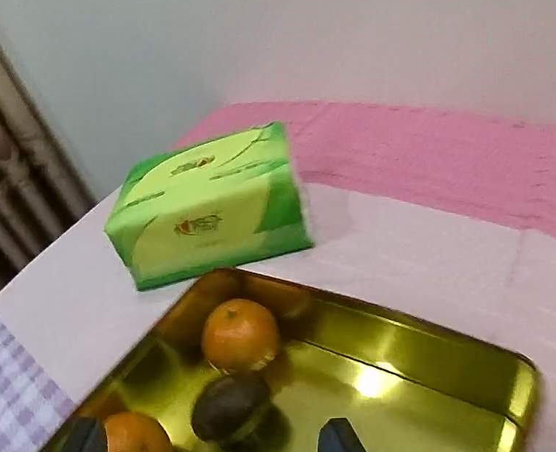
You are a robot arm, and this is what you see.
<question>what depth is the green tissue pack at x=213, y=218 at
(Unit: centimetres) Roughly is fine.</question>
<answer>28 centimetres.</answer>
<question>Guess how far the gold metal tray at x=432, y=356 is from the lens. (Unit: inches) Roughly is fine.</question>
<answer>About 7 inches.</answer>
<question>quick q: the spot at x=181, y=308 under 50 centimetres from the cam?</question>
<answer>yes</answer>
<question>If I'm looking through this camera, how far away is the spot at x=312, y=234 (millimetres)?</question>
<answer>Somewhere near 316 millimetres.</answer>
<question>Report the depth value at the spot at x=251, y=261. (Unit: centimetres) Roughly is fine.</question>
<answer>The depth is 30 centimetres.</answer>
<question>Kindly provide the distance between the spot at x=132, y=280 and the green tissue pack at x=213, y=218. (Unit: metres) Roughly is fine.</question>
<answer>Roughly 0.10 metres in a straight line.</answer>
